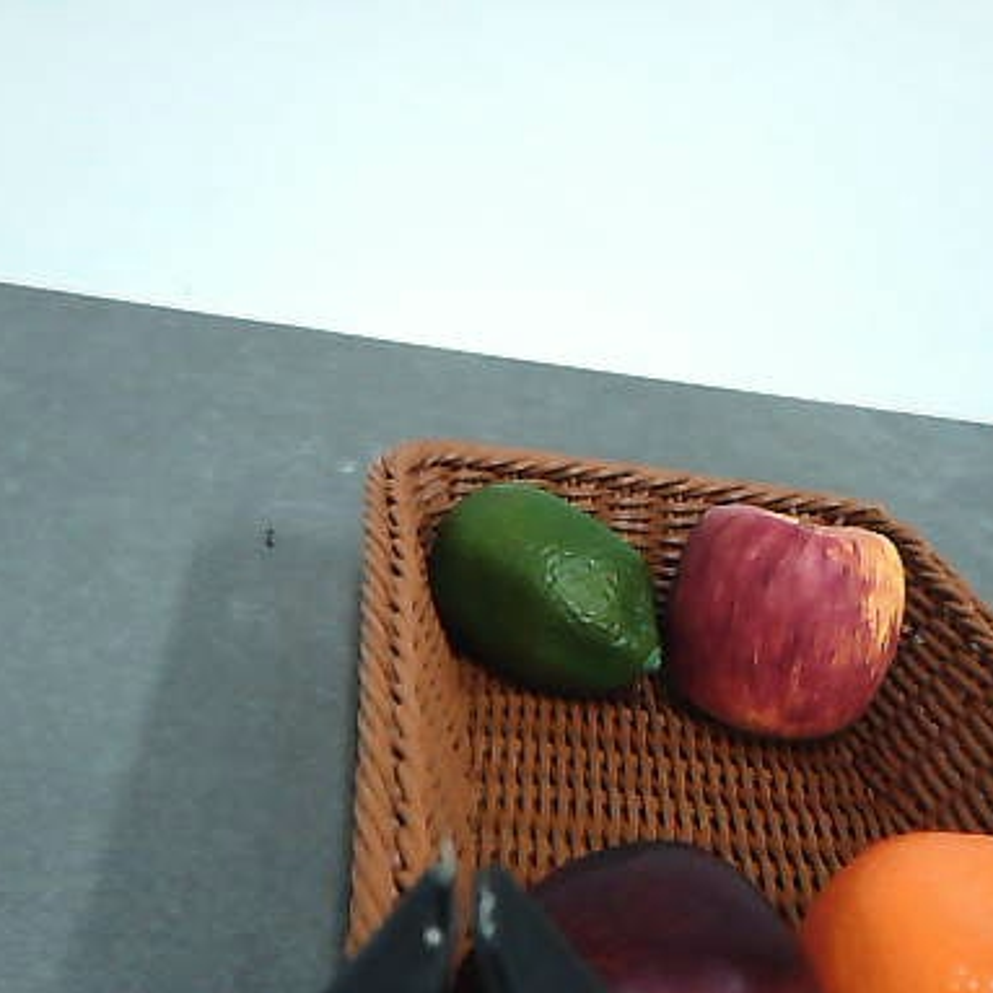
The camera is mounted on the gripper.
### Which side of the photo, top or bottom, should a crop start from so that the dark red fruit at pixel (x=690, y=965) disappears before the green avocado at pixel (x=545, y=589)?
Bottom

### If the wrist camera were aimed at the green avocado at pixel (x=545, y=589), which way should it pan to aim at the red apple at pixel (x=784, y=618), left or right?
Right

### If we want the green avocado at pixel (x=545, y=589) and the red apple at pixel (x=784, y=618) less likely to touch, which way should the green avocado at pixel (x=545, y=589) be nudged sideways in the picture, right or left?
Left

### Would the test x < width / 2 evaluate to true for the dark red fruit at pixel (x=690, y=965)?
No

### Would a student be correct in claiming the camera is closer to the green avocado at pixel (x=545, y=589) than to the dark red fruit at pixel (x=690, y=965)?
No

